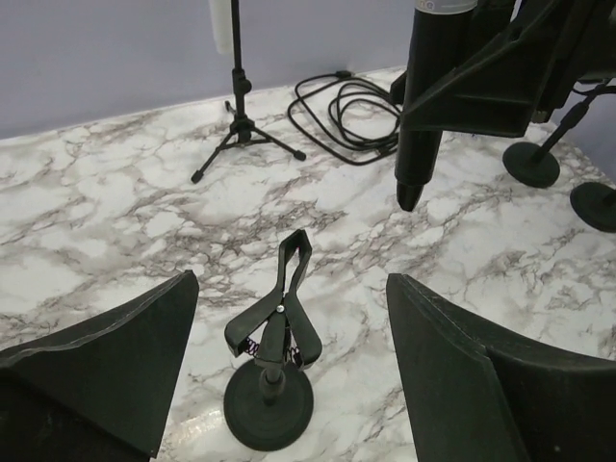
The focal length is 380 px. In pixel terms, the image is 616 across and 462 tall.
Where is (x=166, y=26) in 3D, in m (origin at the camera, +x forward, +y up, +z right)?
(0.597, 0.334, -0.231)

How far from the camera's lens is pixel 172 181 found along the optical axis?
621 millimetres

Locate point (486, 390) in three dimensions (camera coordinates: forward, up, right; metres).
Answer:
(0.063, -0.026, 0.030)

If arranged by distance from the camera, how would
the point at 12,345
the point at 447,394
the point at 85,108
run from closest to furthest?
the point at 447,394 < the point at 12,345 < the point at 85,108

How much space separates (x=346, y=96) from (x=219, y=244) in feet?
1.400

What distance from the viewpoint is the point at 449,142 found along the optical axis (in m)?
0.751

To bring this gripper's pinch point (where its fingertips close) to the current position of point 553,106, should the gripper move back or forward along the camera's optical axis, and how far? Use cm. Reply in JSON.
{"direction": "forward", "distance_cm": 9.3}

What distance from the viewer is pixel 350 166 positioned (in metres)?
0.686

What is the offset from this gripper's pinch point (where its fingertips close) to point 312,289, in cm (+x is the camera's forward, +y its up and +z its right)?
(40.3, -5.9, 0.9)

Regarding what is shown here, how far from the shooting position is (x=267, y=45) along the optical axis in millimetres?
696

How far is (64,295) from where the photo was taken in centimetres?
50.3

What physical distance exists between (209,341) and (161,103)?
0.466 meters

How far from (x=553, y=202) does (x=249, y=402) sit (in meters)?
0.642

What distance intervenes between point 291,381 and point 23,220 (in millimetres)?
458

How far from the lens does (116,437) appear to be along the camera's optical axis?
81 millimetres

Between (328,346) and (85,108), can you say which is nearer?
(328,346)

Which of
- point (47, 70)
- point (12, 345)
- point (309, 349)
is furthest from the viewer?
point (47, 70)

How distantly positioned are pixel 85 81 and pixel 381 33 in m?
0.569

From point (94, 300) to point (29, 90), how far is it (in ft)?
1.199

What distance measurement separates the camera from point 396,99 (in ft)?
0.940

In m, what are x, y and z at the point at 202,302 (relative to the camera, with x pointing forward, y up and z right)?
(0.522, -0.093, -0.150)

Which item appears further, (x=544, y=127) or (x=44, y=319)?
(x=544, y=127)

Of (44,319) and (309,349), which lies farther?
(44,319)

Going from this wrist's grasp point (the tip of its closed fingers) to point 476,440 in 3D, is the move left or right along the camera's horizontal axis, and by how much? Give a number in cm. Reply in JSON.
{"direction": "right", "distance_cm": 3.7}

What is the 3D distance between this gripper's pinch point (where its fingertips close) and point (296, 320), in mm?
61

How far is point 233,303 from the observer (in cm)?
52.6

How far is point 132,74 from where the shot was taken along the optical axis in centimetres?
63.8
